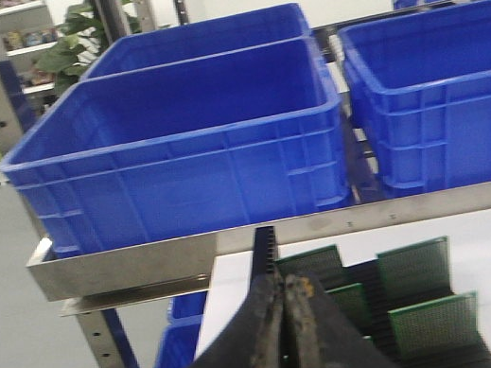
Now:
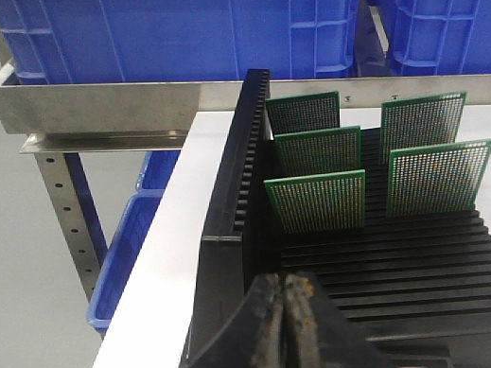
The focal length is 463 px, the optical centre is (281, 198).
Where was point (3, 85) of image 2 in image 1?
[42, 262]
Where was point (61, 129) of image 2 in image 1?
[96, 290]
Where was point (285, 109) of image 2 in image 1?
[292, 264]
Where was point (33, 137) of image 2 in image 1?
[71, 300]
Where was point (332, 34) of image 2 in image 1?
[325, 174]
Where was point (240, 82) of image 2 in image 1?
[252, 229]
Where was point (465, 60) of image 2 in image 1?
[449, 175]
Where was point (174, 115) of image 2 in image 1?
[196, 263]
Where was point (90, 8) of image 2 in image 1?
[114, 189]
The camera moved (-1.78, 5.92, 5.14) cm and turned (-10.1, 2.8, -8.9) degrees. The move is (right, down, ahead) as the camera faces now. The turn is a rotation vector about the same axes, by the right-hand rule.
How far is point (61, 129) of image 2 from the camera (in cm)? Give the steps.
Match in image 1: (96, 290)
Lens distortion: small
With the camera's turn undone = (96, 290) rotated by (10.1, -2.8, 8.9) degrees = (66, 177)
Shift in y = 177 - 129 = 48 px
Pixels from centre = 177 - 198 = -21 px
Depth = (focal length * move down - pixels from centre * move ahead) / shift = (463 * 5.92 - (-21) * 5.14) / 48 = (2740.96 - (-107.94)) / 48 = 2848.9 / 48 = 59.4 cm
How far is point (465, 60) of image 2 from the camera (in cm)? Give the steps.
Match in image 1: (449, 175)
Lens distortion: small
With the camera's turn undone = (449, 175) rotated by (10.1, -2.8, 8.9) degrees = (435, 118)
Shift in y = 118 - 60 = 58 px
Pixels from centre = 118 - 198 = -80 px
Depth = (focal length * move down - pixels from centre * move ahead) / shift = (463 * 5.92 - (-80) * 5.14) / 58 = (2740.96 - (-411.2)) / 58 = 3152.16 / 58 = 54.3 cm
